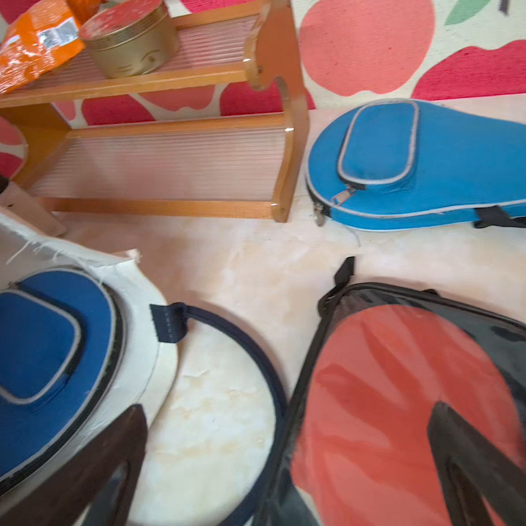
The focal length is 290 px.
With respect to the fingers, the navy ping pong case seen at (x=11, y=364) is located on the left.
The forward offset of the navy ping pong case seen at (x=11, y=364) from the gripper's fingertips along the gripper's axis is 154 mm.
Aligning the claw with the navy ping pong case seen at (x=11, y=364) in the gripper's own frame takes 277 mm to the left and 137 mm down.
